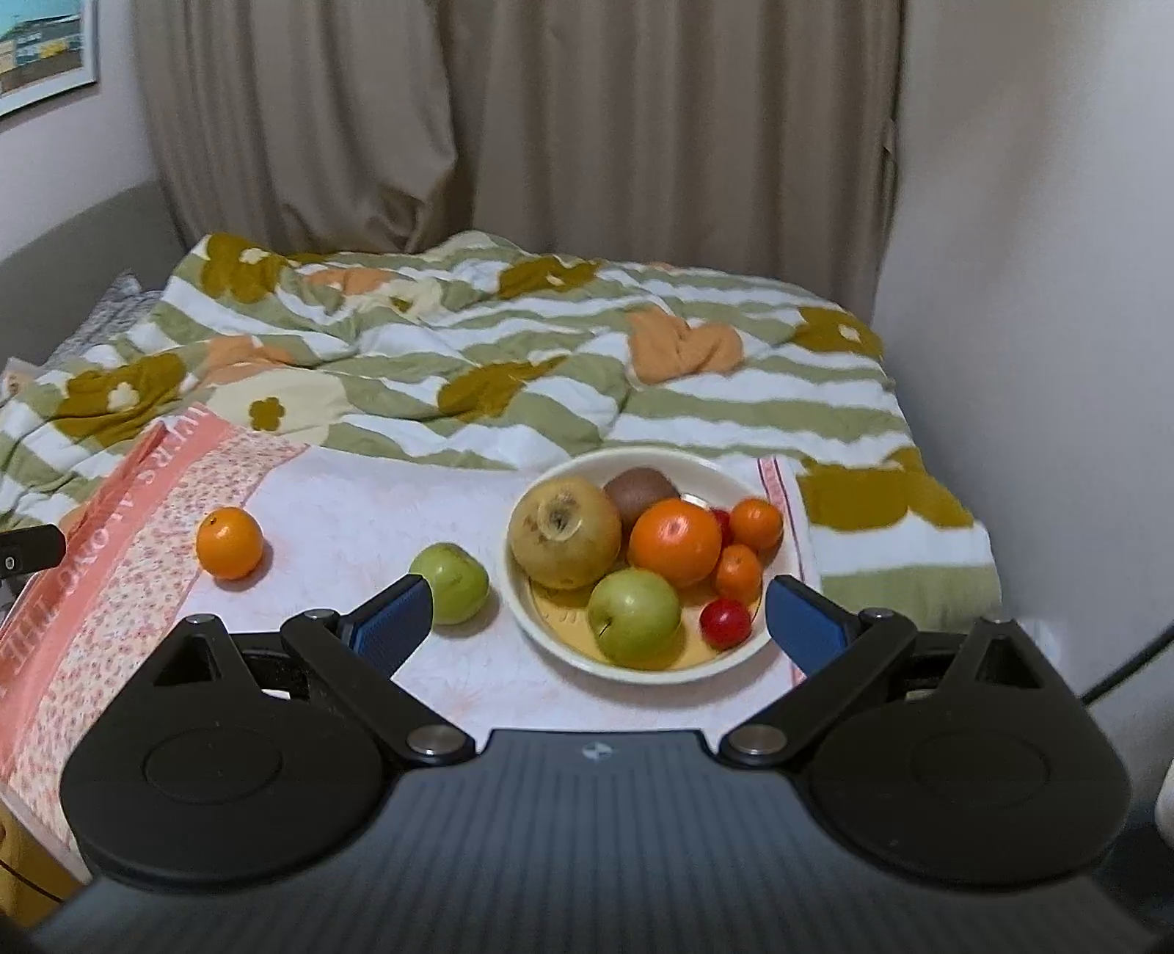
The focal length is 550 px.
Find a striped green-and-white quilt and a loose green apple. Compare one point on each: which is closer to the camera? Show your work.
Striped green-and-white quilt: at (514, 353), depth ≈ 96.1 cm
Loose green apple: at (450, 584), depth ≈ 32.1 cm
Compare the depths: 32.1 < 96.1
Closer: loose green apple
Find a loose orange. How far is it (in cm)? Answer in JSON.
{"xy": [230, 541], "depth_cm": 33.9}
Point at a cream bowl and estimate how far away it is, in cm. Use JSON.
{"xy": [534, 613], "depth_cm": 33.2}
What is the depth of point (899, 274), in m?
1.110
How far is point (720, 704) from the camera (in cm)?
30.1
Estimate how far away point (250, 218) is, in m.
1.322
